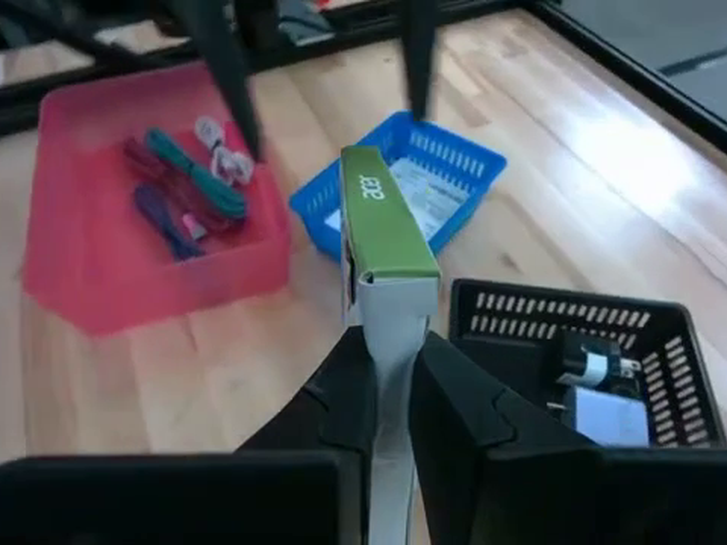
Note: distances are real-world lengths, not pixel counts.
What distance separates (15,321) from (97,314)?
8.0cm

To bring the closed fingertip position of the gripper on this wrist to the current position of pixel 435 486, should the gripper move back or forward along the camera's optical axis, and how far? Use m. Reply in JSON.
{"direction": "back", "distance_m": 0.021}

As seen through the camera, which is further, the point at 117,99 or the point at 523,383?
the point at 117,99

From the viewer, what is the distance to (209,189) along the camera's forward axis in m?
0.439

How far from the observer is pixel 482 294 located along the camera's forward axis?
341 mm

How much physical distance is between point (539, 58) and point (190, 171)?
0.442 meters

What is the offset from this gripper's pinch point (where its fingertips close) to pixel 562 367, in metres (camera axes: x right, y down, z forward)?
(0.124, 0.045, 0.220)

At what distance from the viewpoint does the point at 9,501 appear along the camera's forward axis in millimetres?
33

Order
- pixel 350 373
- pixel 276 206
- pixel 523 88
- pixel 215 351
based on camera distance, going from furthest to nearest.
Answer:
pixel 523 88
pixel 276 206
pixel 215 351
pixel 350 373

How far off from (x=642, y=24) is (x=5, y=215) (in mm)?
2773

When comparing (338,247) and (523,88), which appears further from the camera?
(523,88)

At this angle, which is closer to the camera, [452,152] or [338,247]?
[338,247]

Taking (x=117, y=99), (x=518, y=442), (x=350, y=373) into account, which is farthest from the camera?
(x=117, y=99)

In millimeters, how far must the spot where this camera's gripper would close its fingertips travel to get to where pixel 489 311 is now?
256

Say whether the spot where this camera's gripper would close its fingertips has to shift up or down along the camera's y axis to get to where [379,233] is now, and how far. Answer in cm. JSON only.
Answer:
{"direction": "up", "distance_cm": 2.5}

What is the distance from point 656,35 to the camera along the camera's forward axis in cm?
229.8

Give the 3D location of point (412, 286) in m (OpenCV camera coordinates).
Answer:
(0.008, 0.002, 0.085)

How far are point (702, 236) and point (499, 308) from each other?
0.226m

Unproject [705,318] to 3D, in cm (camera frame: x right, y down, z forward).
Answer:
(26.3, 3.6, 38.5)

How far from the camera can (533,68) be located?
594 millimetres

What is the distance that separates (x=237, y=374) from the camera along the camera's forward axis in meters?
0.356

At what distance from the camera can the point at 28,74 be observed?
588mm

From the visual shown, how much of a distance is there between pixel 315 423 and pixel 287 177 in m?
0.436

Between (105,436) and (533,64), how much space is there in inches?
23.28

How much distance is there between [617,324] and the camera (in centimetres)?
34.2

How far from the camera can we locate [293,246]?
43.0 centimetres

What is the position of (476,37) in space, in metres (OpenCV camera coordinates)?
(0.146, -0.305, 0.639)
